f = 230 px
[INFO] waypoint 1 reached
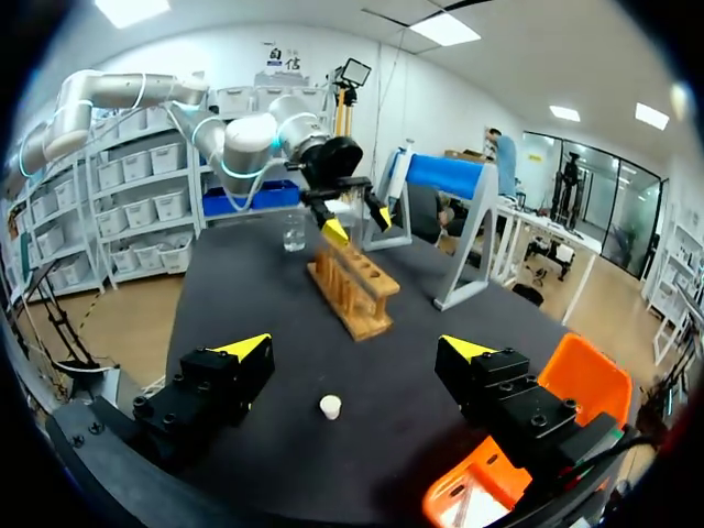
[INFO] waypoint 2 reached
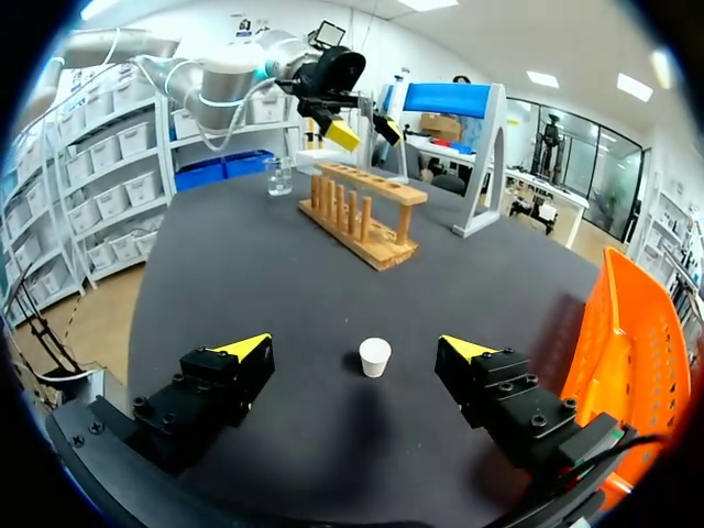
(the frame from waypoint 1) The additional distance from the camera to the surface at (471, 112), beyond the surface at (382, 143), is 46 cm.
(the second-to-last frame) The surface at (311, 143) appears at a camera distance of 38 cm.
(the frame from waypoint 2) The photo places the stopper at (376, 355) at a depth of 14 cm.
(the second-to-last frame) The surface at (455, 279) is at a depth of 39 cm.
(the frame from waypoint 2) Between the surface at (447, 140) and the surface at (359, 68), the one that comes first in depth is the surface at (359, 68).
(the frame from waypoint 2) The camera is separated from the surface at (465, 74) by 309 cm.
